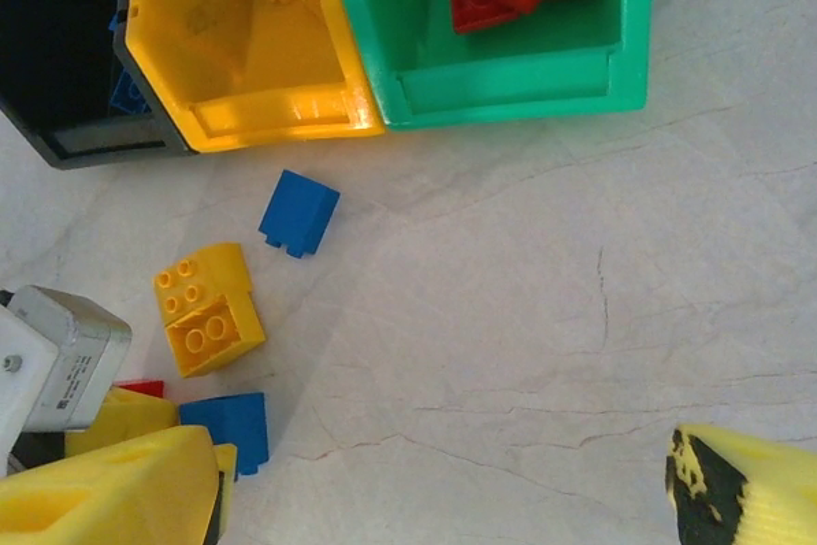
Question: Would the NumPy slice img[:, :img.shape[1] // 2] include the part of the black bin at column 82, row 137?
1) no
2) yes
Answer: 2) yes

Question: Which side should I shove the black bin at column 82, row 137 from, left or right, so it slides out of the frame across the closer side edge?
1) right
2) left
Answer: 1) right

